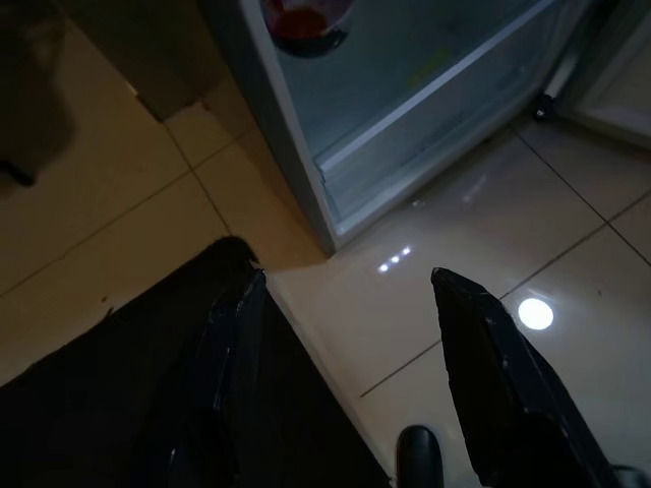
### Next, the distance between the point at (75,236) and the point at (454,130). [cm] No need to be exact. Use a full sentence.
The straight-line distance between the point at (75,236) and the point at (454,130) is 81 cm.

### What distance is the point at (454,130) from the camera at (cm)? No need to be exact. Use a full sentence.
In this image, the depth of the point at (454,130) is roughly 72 cm.

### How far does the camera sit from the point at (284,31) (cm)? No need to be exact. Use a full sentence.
The point at (284,31) appears at a camera distance of 51 cm.

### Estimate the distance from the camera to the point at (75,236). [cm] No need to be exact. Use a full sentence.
Along the camera's viewing axis, the point at (75,236) is 90 cm out.

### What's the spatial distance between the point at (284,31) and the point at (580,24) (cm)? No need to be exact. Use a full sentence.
A straight line from the point at (284,31) to the point at (580,24) would be 45 cm long.

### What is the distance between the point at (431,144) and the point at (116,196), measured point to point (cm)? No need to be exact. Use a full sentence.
The segment joining the point at (431,144) and the point at (116,196) has a length of 68 cm.

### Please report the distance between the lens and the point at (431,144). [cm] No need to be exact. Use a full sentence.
The picture puts the point at (431,144) at a depth of 70 cm.

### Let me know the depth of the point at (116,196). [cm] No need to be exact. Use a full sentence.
The z-distance from the camera to the point at (116,196) is 91 cm.

